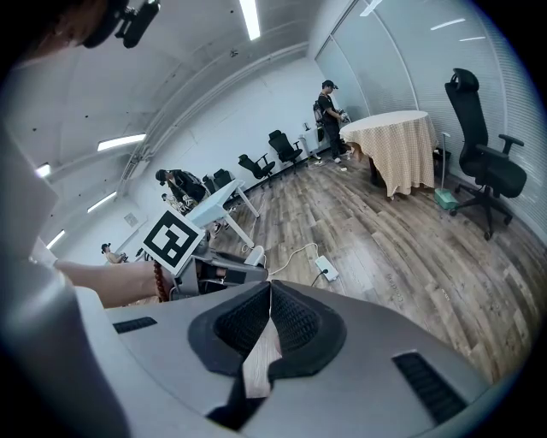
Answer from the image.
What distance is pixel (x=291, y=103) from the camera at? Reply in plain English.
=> I'd estimate 2.67 m.
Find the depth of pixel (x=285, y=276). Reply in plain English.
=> 1.10 m or so.
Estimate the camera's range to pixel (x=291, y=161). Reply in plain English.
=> Estimated at 3.23 m.
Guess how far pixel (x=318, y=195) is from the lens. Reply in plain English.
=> The camera is 1.82 m from pixel (x=318, y=195).
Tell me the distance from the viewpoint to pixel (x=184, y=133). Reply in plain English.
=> 2.99 m or so.
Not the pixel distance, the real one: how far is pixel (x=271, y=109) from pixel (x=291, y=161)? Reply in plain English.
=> Somewhere around 1.48 m.
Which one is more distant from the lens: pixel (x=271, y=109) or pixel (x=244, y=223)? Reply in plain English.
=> Pixel (x=271, y=109) is further away.
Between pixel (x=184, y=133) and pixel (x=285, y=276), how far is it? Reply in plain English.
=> approx 4.42 m
